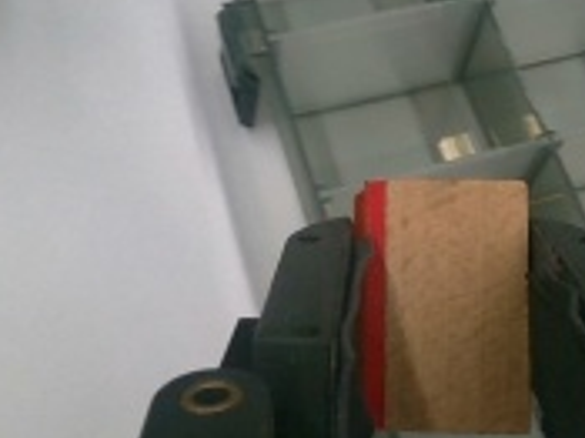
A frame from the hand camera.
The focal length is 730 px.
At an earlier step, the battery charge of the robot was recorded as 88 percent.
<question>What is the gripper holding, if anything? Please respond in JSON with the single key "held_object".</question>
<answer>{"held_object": "tan wooden block with a red side"}</answer>
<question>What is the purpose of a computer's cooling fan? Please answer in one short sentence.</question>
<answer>It moves air to carry heat away from the computer's components.</answer>
<question>Give the 3D distance separating the small wooden block near (449, 302) and point (315, 429). Give it in inches. Number only.</question>
<answer>0.9</answer>
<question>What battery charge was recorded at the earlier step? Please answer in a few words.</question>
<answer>88 percent</answer>
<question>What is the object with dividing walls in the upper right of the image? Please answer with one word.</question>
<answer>Box</answer>
<question>distance point (356, 356) and point (573, 152)
Give it in inches. Number only.</question>
<answer>5.4</answer>
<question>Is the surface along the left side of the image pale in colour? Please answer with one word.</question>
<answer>Yes</answer>
